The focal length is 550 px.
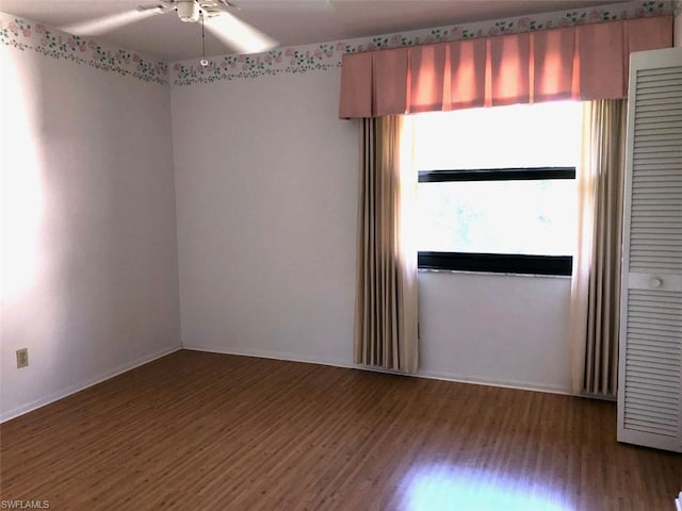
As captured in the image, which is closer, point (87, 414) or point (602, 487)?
point (602, 487)

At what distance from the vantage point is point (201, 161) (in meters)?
4.61

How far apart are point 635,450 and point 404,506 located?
1.32 metres

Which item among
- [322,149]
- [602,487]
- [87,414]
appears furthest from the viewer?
[322,149]

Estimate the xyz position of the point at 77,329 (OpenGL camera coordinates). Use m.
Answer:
(-1.84, -0.52, -3.84)

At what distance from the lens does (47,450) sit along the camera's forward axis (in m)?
2.96

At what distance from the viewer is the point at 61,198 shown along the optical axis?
12.1ft

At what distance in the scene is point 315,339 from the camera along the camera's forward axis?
4336 millimetres

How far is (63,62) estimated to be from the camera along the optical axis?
3.67 metres

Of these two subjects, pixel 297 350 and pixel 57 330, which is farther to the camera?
pixel 297 350

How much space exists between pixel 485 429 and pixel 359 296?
4.32ft

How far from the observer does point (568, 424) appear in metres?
3.18

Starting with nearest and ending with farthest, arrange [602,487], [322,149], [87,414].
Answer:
[602,487] → [87,414] → [322,149]

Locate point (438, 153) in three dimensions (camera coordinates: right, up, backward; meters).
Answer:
(0.69, 0.72, -3.89)

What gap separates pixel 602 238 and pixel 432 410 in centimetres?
148

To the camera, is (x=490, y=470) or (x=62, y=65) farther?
(x=62, y=65)

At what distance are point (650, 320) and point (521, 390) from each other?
45.0 inches

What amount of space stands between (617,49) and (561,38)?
32 centimetres

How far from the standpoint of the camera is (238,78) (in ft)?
14.4

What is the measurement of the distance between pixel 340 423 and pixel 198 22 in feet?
8.78

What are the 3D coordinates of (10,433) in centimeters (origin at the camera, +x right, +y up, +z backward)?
(-191, -103, -316)

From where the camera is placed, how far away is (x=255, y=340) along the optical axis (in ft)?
15.0

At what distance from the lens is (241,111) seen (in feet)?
14.5
